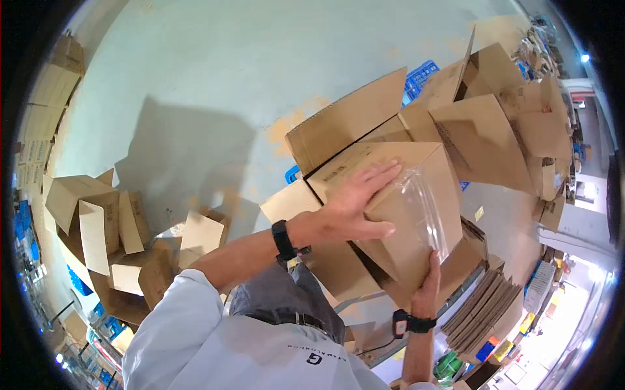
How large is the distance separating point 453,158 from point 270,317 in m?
0.980

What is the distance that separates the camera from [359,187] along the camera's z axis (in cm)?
29.2

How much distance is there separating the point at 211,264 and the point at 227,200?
3.592 ft

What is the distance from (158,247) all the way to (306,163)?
4.313 ft

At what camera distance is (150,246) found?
1.038 meters

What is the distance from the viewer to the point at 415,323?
339 mm

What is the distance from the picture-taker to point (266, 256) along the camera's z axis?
0.908 ft

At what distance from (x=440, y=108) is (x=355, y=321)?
179.1 cm

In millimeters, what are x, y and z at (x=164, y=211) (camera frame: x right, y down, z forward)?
(-1054, 86, 1077)

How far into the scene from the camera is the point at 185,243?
3.294 feet

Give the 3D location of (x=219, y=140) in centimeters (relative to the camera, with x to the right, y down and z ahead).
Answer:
(-58.5, -35.1, 105.3)

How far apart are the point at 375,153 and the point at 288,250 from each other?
0.282m

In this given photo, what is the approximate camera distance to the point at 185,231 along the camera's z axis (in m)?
0.990

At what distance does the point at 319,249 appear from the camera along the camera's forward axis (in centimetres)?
66.1

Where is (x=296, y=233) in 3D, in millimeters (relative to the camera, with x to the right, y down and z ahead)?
(-31, 50, 291)

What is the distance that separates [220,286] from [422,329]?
16.40 inches

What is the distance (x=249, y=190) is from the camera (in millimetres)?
1264

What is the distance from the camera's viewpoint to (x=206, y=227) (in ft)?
3.311
